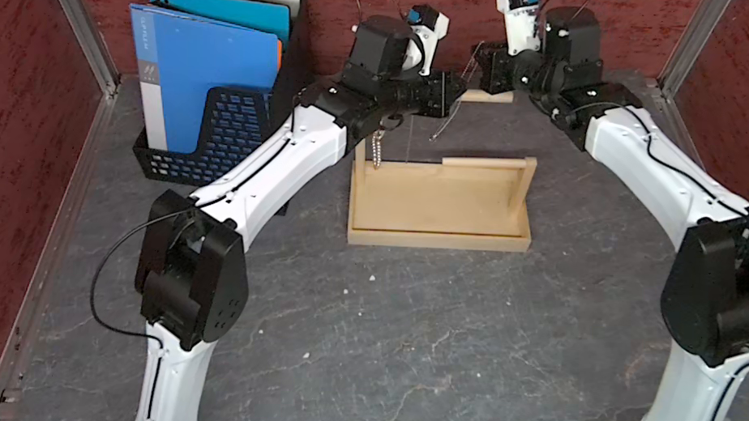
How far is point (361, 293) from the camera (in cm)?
93.6
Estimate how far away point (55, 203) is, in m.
1.08
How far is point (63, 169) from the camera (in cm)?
111.0
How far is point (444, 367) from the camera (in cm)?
86.4
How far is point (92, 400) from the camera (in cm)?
83.3
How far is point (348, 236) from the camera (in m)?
0.97
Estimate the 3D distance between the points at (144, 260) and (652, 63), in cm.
110.4
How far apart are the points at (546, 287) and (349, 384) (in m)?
0.35
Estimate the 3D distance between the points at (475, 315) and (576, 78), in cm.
41.7
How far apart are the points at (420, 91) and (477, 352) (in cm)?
41.2
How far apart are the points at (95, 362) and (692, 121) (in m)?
1.18
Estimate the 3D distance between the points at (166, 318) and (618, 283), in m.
0.72
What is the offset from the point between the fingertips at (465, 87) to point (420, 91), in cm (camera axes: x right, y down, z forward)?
-7.5, 1.2, -9.2
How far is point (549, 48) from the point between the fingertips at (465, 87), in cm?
16.1
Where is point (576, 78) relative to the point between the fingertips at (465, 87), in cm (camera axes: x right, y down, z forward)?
10.8, 0.0, -14.8
